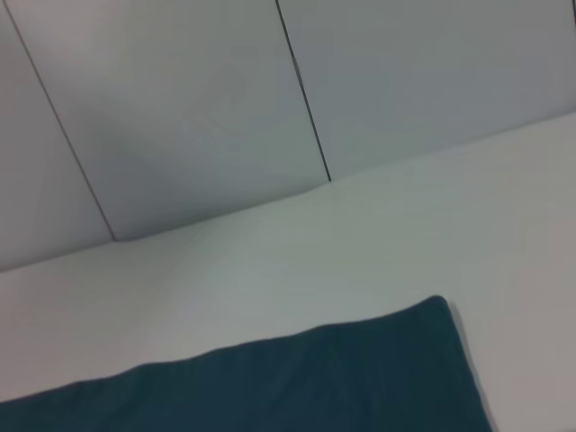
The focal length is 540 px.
Estimate the camera's range to the surface at (185, 79). In cm, please.
82.0cm.
Estimate the camera's range to the surface at (96, 181). In cm, please.
90.2cm.
Estimate the camera's range to the surface at (154, 138). In cm, please.
86.0cm.
Estimate the camera's range to the surface at (512, 129). In cm, please.
82.3cm.
Estimate the camera's range to the surface at (279, 286). In cm, please.
58.9cm.
